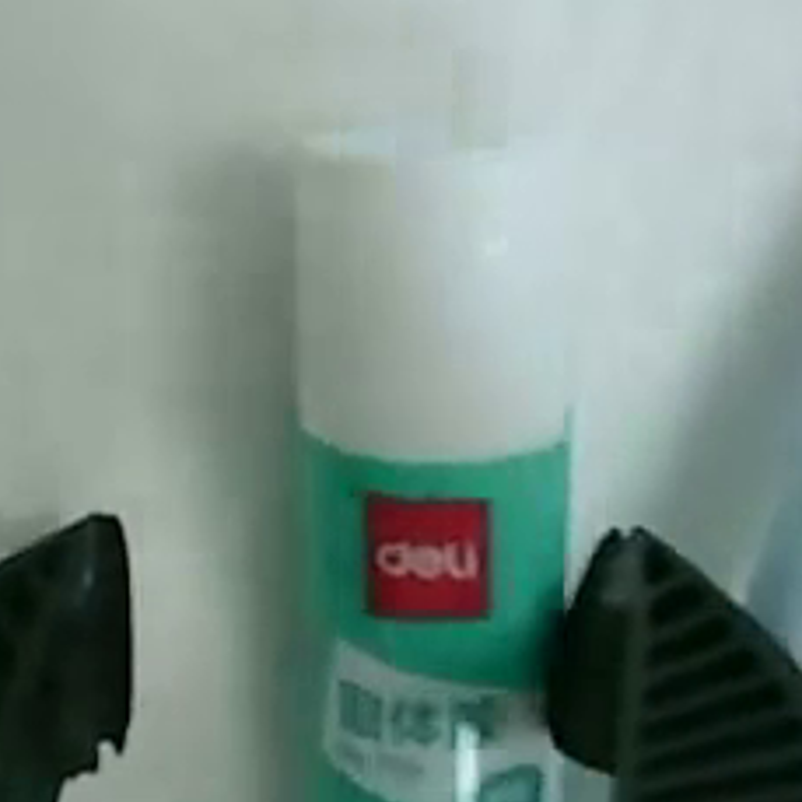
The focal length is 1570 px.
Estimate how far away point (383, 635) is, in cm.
12.7
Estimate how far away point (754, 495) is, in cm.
14.2
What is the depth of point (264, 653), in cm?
14.1
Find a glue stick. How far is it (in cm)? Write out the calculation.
Location: (432, 372)
Endpoints: (309, 653), (544, 653)
Size in the image = 544 - 309 = 235 px
True size ~ 1.9 cm
Distance = focal length * true size / size in the image = 1570 * 1.9 / 235 = 12.7 cm
